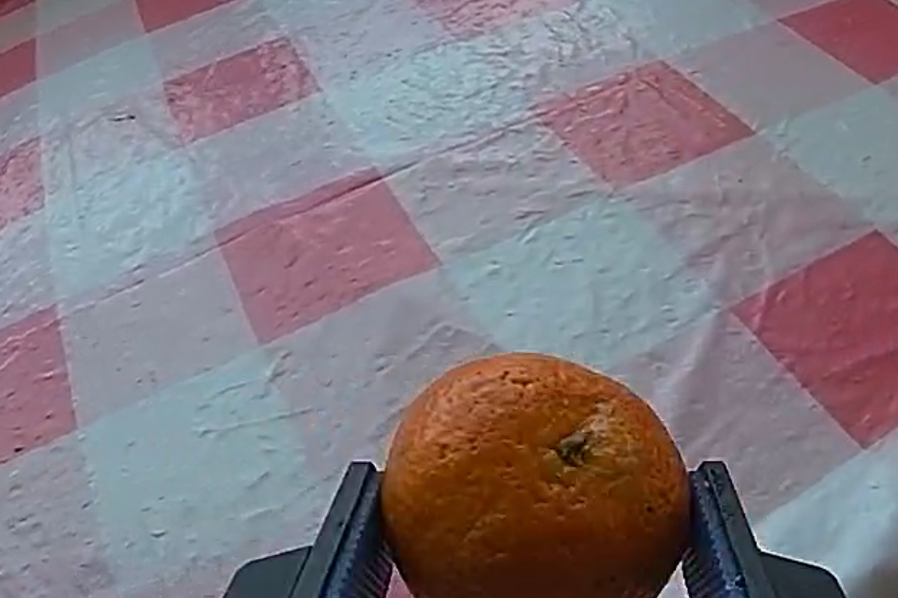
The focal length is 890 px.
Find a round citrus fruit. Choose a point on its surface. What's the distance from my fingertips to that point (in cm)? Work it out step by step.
Where the fingertips would meet: pixel (541, 503), depth ≈ 13.1 cm
Round citrus fruit: pixel (534, 494), depth ≈ 10.2 cm
Forward = object depth − fingertip depth = 10.2 − 13.1 = -2.9 cm
Right of the fingertips ≈ -0.1 cm
Down from the fingertips ≈ -0.9 cm
Total distance = √(forward² + right² + down²) = √((-2.9)² + (-0.1)² + (-0.9)²) = 3.0 cm
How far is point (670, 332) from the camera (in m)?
0.23
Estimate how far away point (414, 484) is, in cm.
10.6
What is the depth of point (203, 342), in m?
0.24
